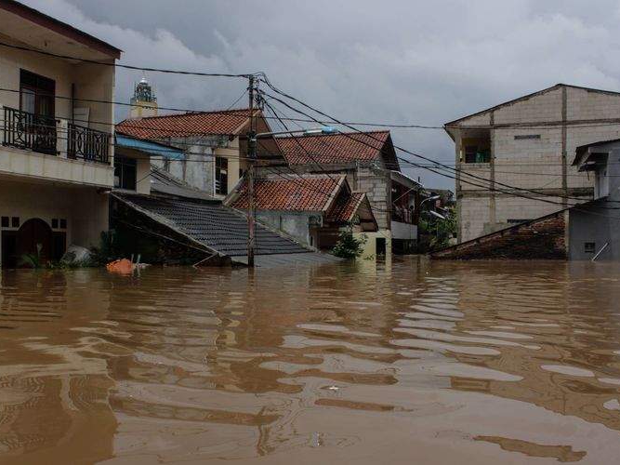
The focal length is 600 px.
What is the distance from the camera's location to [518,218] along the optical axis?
33.8 meters

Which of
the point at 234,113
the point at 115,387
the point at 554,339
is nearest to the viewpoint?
the point at 115,387

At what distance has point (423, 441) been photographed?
9.47ft

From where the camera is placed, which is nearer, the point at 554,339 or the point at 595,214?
the point at 554,339

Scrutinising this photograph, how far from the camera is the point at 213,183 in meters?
26.9

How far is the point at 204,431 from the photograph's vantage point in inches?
116

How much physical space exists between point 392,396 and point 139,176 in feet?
62.4

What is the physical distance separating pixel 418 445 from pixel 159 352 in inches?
103

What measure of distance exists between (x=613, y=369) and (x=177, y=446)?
3280 millimetres

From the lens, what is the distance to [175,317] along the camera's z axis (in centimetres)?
681

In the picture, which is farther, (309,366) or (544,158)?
(544,158)

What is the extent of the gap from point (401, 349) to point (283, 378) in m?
1.44

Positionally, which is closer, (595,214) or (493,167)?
(595,214)

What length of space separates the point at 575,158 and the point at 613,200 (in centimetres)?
387

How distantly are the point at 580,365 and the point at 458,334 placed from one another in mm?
1484

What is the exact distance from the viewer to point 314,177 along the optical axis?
2920 cm

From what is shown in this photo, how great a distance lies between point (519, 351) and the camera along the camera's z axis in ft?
16.7

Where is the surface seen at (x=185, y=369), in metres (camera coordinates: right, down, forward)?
(-0.88, 0.96, 4.22)

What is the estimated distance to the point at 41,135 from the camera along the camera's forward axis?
16.2 m

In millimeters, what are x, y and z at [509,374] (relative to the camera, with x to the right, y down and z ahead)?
(1403, 995, 4261)

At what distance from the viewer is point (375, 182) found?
37.8m

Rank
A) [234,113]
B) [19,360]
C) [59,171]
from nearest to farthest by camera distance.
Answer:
[19,360], [59,171], [234,113]

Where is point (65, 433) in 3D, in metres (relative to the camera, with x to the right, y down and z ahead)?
(-1.18, 0.97, 2.88)
